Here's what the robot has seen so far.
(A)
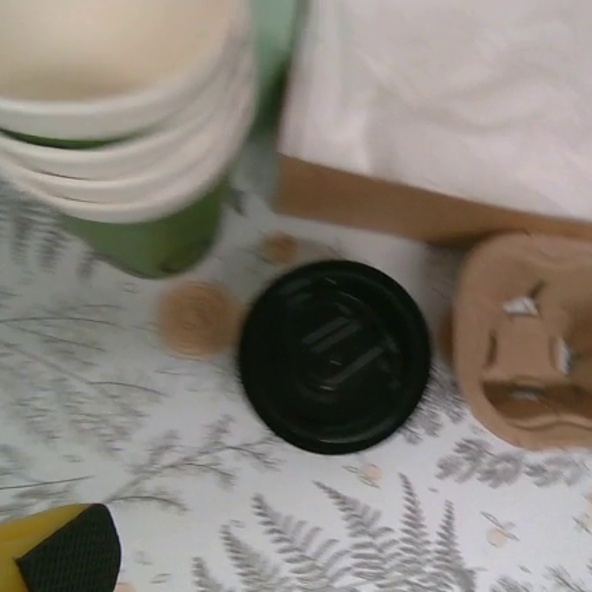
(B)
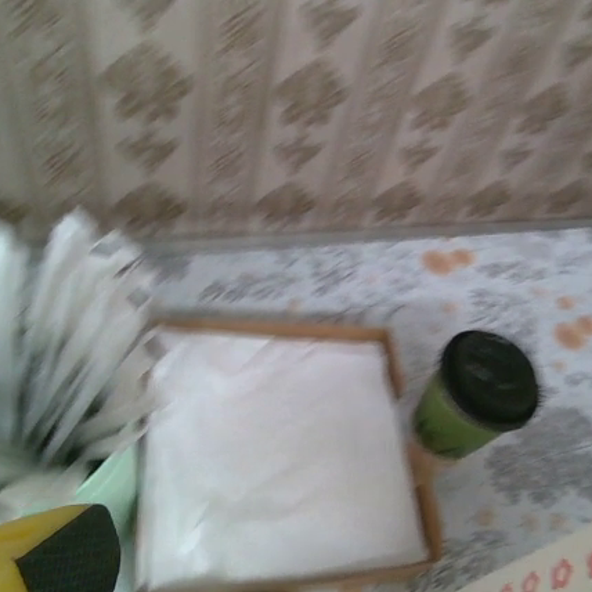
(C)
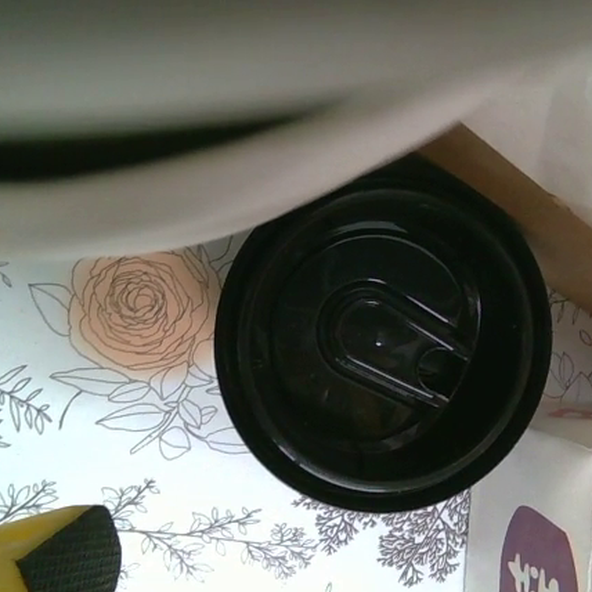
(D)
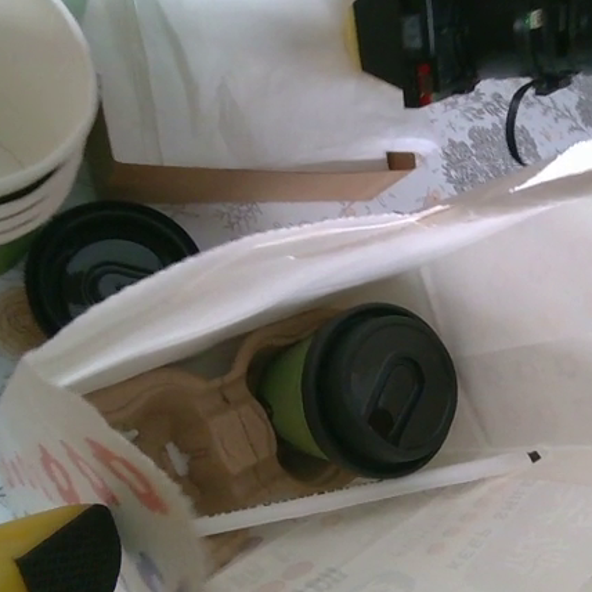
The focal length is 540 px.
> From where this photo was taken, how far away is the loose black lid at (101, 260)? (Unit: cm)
29.6 centimeters
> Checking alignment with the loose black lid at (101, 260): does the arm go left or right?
left
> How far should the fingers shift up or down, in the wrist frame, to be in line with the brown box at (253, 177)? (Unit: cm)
up by 1.2 centimeters
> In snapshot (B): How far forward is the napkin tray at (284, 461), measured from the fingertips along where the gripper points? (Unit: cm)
25.6 centimeters
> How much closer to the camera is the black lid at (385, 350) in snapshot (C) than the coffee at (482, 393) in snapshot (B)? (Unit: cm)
24.5 centimeters
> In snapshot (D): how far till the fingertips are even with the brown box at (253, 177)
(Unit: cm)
27.0 centimeters
